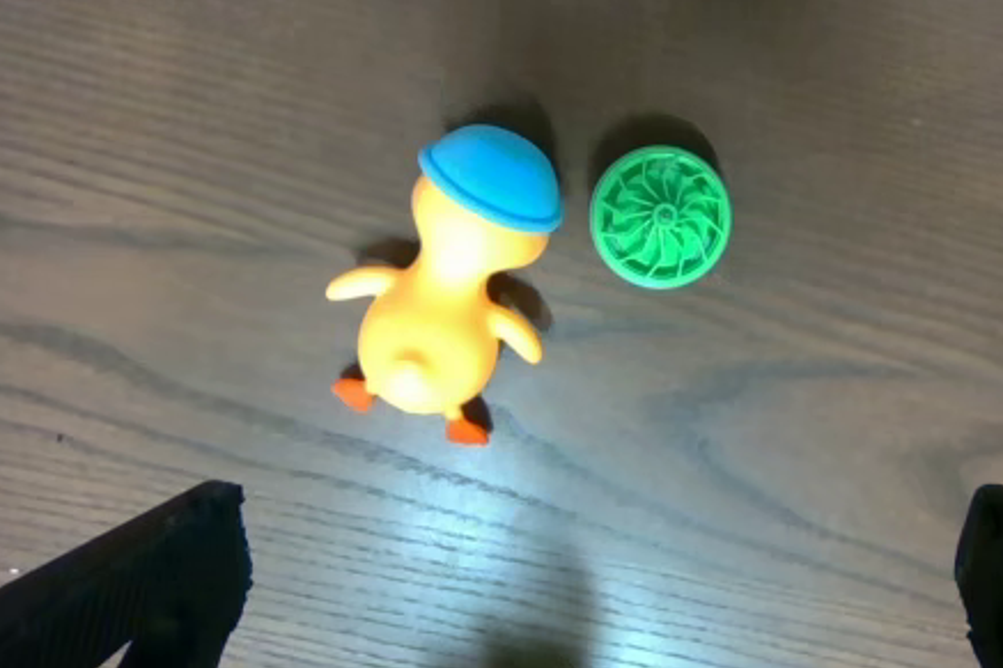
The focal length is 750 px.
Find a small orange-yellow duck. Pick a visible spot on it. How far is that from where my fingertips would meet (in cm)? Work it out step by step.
Where the fingertips would meet: pixel (585, 525), depth ≈ 9.5 cm
Small orange-yellow duck: pixel (437, 329), depth ≈ 25.4 cm
Ahead = object depth - fingertip depth = 25.4 - 9.5 = 15.9 cm
Right of the fingertips ≈ -5.2 cm
Down from the fingertips ≈ -1.1 cm
Total distance = √(ahead² + right² + down²) = √(15.9² + (-5.2)² + (-1.1)²) = 16.8 cm
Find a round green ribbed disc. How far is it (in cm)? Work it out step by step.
Location: (662, 200)
Opposite edges: (629, 154), (692, 281)
Apparent span = √((692 - 629)² + (281 - 154)²) = 142 px
Real span ≈ 5.2 cm
Depth = focal length × real span / apparent span = 750 × 5.2 / 142 = 27.5 cm
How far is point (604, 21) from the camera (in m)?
0.29
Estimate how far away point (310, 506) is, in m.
0.29
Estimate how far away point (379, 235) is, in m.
0.29
